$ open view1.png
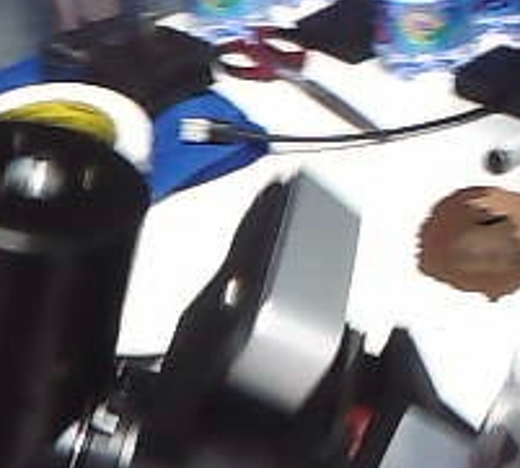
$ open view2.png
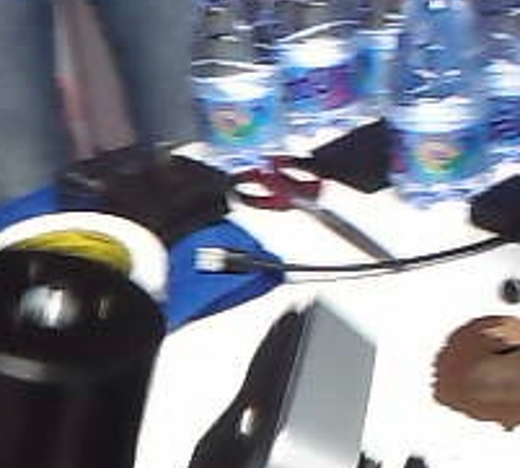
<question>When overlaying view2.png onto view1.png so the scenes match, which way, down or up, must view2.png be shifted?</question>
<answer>Up.</answer>
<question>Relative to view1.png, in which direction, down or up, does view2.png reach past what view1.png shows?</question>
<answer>Up.</answer>
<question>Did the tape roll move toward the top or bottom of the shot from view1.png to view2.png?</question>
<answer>Bottom.</answer>
